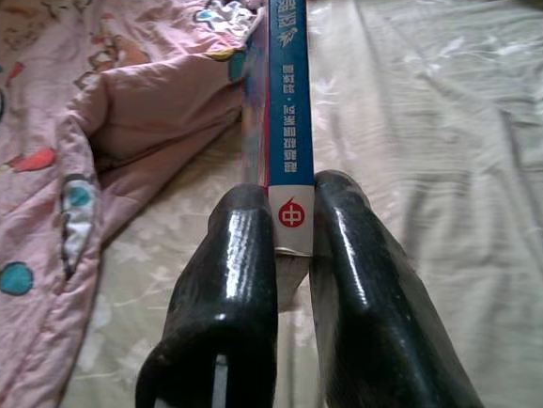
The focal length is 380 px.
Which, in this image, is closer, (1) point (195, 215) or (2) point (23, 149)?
(1) point (195, 215)

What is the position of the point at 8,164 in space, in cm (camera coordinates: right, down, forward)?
(-43.8, -6.5, 61.3)

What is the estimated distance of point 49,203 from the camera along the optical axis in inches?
19.21

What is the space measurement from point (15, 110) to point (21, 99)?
0.028 meters

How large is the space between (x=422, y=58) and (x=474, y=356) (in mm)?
502

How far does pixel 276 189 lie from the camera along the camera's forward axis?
87 mm

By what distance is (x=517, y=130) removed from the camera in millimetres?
495

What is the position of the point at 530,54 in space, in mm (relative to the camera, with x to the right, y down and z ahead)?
(422, -243, 598)

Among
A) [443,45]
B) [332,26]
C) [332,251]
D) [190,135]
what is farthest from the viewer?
[332,26]

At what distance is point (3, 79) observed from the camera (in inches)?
31.68

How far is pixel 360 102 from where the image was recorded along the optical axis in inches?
23.18

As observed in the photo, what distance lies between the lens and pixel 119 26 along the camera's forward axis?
88.9 centimetres

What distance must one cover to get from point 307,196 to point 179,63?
0.484m

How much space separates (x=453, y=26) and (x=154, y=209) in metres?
0.628

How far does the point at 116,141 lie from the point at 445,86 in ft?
1.668

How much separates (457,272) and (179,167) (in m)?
0.389

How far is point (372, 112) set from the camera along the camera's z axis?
1.865 ft

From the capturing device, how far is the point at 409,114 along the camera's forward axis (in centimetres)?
55.4

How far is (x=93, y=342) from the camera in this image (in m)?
0.401

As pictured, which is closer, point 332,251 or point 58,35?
point 332,251

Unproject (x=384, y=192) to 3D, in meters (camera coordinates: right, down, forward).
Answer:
(0.140, -0.015, 0.464)

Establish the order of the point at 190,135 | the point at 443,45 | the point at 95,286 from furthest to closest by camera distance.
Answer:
the point at 443,45
the point at 190,135
the point at 95,286

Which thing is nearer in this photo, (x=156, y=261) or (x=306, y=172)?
(x=306, y=172)
